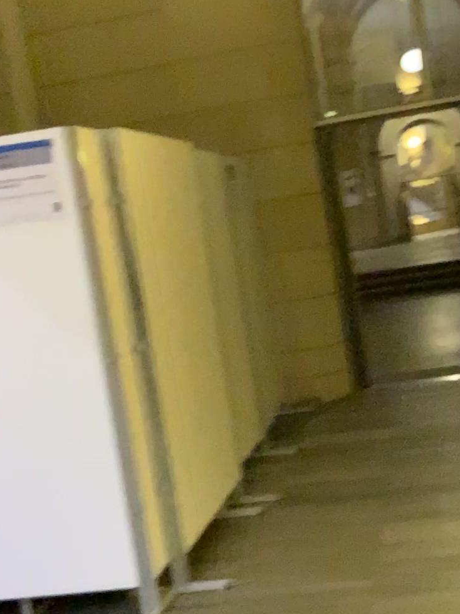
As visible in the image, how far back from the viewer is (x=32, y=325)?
12.7ft

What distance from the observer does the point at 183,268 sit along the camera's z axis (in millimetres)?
4733

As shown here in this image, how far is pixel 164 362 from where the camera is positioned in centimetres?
436

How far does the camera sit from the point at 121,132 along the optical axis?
4.39 m

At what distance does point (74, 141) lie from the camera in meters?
3.90

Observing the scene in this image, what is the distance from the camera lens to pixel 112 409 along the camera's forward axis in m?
3.90

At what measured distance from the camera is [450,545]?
4140mm

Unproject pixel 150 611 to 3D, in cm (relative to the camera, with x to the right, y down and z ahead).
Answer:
(-31, 117, 385)

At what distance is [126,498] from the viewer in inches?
155

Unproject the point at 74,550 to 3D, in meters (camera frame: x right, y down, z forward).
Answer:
(-0.61, 0.96, 3.96)

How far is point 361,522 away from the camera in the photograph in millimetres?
4650
